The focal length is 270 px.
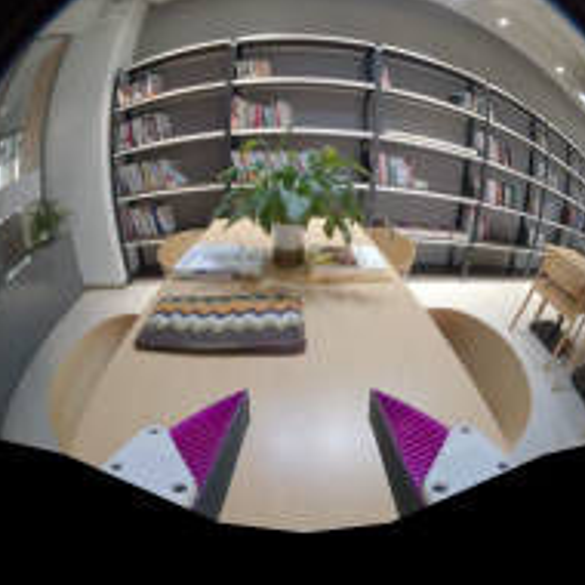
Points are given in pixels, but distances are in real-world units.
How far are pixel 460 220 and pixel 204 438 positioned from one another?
2.909 m

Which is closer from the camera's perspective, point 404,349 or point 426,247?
point 404,349

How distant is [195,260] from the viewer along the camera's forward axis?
76.0 cm

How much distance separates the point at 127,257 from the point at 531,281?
452.4cm

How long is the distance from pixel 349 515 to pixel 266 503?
100mm

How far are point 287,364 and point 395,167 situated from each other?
2.038m

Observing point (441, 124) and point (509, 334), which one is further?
point (441, 124)

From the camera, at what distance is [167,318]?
0.541m

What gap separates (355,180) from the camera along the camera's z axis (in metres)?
2.116

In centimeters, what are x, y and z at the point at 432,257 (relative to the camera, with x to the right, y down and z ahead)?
(145.9, -36.9, 253.4)

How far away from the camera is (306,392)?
40.4 centimetres

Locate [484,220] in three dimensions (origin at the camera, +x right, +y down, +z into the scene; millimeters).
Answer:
(1956, -738, 2160)

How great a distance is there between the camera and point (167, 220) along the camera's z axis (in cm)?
214.8

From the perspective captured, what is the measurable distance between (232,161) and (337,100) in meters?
0.994

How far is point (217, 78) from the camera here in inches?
63.43

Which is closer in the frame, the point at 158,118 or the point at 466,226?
the point at 158,118

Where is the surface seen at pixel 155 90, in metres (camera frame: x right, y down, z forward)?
(-1.184, -1.677, 1.527)

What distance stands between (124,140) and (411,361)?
98.91 inches

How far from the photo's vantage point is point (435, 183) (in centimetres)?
211.4

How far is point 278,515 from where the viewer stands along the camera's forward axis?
0.756 feet

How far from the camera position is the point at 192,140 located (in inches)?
70.41

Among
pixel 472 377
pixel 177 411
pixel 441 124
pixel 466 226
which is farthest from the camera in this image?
pixel 466 226

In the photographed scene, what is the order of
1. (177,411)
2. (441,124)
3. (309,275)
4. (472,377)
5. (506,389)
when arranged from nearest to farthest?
(177,411) < (506,389) < (472,377) < (309,275) < (441,124)
